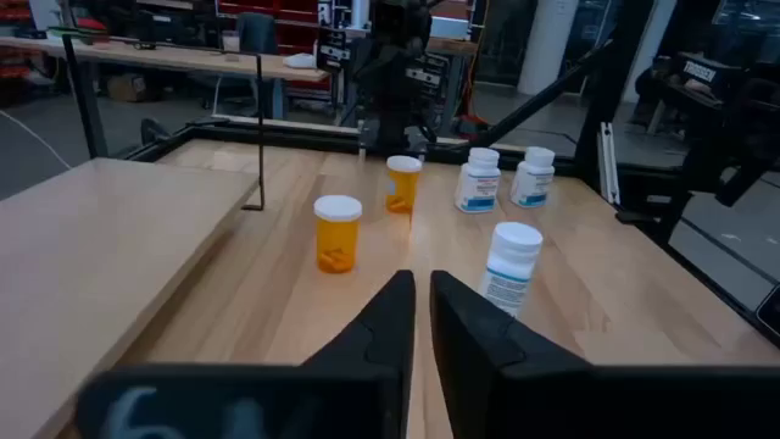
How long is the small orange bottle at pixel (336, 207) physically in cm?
7.5 centimetres.

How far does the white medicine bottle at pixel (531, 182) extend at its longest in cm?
8.8 centimetres.

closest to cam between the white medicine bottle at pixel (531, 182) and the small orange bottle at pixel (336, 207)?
The small orange bottle.

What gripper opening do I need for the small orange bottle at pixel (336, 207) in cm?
3.8 centimetres.

